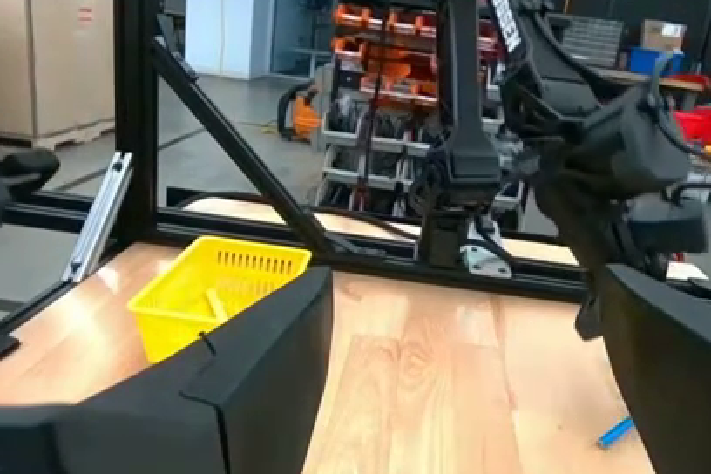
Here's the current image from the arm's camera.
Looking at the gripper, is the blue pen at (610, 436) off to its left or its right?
Right.
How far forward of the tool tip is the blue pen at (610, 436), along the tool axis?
~9.4 inches.
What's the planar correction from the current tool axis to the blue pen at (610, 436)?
Right 5.6 inches and down 10.6 inches.
